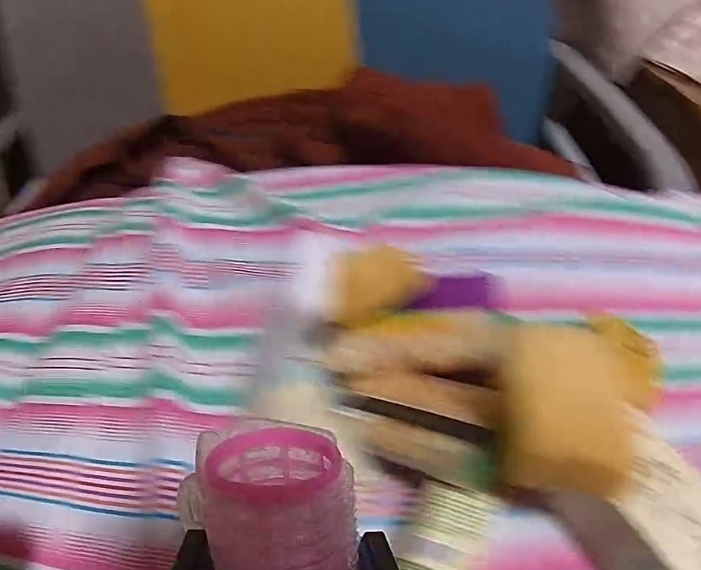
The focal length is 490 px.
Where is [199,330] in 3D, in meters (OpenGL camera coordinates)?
(-0.105, -0.030, -0.331)

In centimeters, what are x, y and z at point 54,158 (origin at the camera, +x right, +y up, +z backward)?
(-67.2, 34.5, -98.9)

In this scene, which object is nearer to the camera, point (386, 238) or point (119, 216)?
point (386, 238)

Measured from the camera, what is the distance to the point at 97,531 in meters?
0.220

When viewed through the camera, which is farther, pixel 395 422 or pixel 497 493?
pixel 395 422

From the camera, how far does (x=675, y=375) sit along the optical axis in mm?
295

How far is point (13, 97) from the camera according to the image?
0.896 m

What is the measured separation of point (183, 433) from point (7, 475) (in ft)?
0.437

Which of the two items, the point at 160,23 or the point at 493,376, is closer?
the point at 493,376

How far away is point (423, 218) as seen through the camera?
1.336ft

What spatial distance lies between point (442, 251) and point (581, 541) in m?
0.232

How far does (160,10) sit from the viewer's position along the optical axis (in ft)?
2.658

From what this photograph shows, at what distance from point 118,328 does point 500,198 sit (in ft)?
1.105

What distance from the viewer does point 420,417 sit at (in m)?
0.230

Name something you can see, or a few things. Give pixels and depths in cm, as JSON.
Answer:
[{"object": "dark red cloth", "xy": [325, 120], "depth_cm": 74.2}, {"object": "pink hair roller", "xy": [281, 551], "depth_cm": 9.4}]

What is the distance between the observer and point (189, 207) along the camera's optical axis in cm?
42.9

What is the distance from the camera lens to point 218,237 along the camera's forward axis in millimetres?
405

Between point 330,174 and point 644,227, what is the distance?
30.3cm
